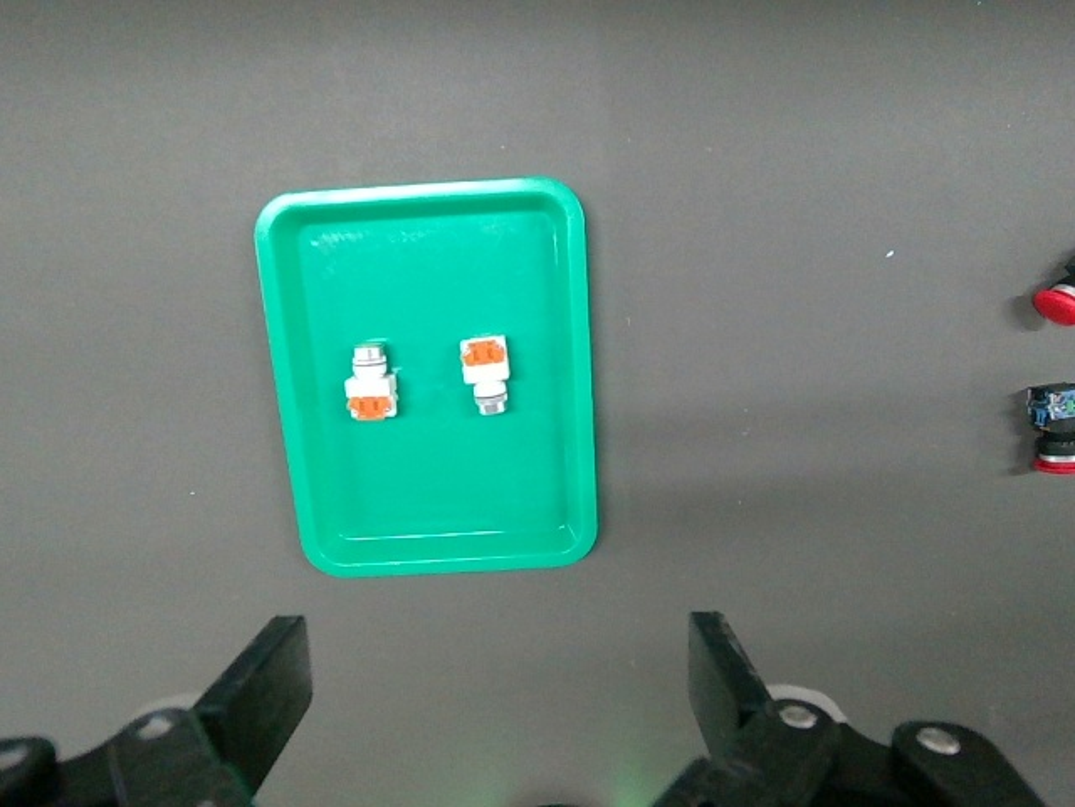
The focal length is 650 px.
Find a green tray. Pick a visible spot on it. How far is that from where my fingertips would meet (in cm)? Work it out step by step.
Where the fingertips would meet: at (501, 657), depth ≈ 16.4 cm
Green tray: at (415, 269), depth ≈ 54.8 cm
Ahead = object depth − fingertip depth = 54.8 − 16.4 = 38.4 cm
Right of the fingertips ≈ -9.7 cm
Down from the fingertips ≈ -18.1 cm
Straight-line distance = √(ahead² + right² + down²) = √(38.4² + (-9.7)² + (-18.1)²) = 43.5 cm
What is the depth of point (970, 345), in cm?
56.5
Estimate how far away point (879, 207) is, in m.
0.54
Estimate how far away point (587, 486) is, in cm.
56.5
